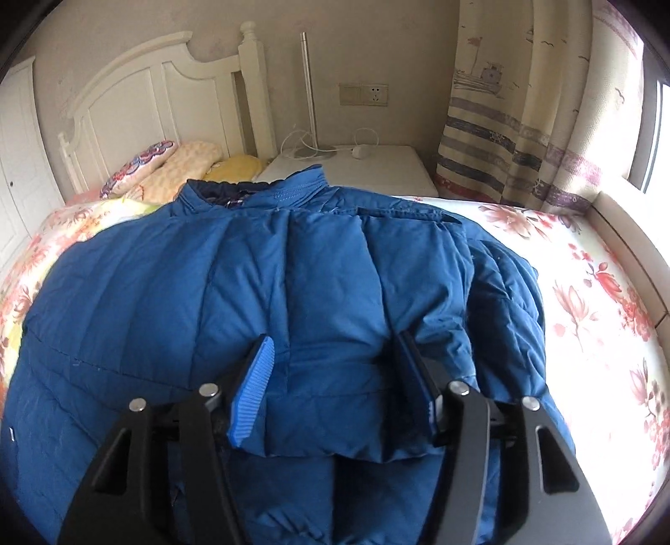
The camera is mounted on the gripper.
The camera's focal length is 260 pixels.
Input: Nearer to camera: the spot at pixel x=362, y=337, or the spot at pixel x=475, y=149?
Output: The spot at pixel x=362, y=337
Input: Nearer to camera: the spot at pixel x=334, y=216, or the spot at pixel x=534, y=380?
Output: The spot at pixel x=534, y=380
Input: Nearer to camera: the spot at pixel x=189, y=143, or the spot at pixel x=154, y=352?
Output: The spot at pixel x=154, y=352
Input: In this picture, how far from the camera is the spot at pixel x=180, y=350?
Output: Approx. 112mm
